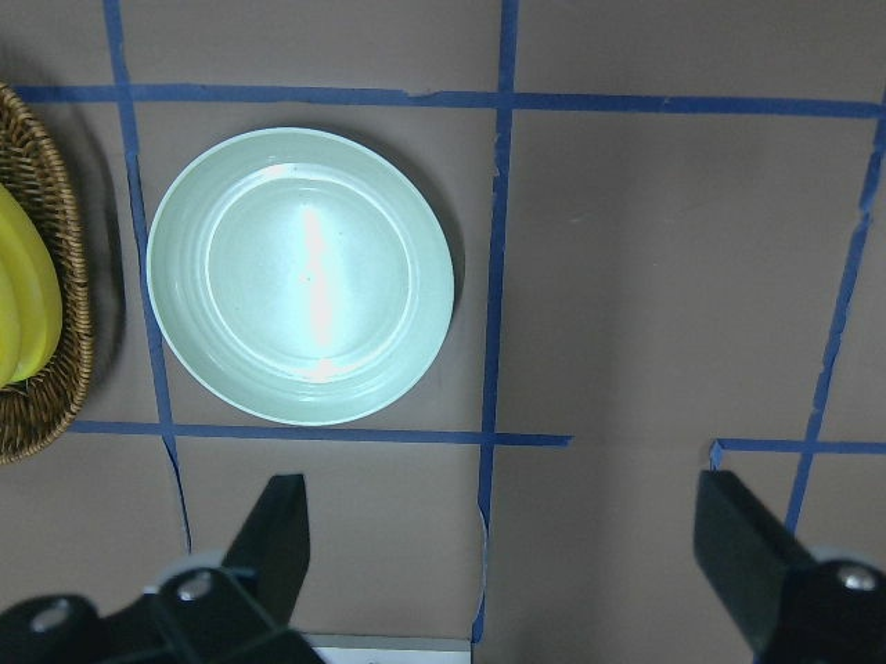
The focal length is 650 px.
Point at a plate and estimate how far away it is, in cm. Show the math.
Position in the image: (299, 263)
Edges: (159, 206), (439, 346)
Size in pixels = sqrt((439 - 159)^2 + (346 - 206)^2) = 313 px
True size ≈ 19.7 cm
Distance from the camera = focal length * true size / size in pixels = 650 * 19.7 / 313 = 40.9 cm
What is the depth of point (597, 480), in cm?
49.1
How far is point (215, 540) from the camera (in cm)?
51.4
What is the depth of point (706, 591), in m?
0.525
